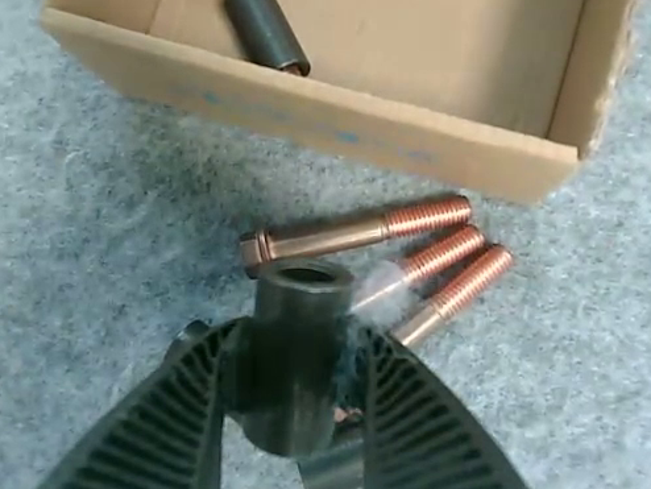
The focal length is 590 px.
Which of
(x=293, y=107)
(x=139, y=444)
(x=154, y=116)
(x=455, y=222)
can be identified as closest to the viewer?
(x=139, y=444)

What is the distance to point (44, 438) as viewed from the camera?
0.663 feet

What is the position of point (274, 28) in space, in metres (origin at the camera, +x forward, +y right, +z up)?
(0.193, -0.017, 0.071)

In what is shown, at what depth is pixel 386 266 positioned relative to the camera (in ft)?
0.64

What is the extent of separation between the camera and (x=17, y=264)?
8.32 inches

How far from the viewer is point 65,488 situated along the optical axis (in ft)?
0.26

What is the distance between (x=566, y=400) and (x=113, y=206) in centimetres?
16.2

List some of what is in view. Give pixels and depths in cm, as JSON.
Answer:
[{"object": "cardboard box", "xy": [287, 108], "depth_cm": 16.6}, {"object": "black sleeve", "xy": [287, 326], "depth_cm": 11.3}]

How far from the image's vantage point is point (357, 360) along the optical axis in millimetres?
115

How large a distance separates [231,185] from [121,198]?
0.129 feet

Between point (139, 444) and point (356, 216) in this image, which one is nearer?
point (139, 444)

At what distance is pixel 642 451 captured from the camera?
0.18 m

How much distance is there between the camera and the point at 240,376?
4.62 inches

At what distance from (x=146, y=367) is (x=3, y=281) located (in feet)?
0.20

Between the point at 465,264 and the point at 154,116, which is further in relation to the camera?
the point at 154,116

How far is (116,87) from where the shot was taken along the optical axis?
0.686 feet

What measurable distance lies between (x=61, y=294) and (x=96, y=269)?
15 mm

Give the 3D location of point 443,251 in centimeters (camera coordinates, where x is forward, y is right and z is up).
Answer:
(18.8, 3.7, -0.2)
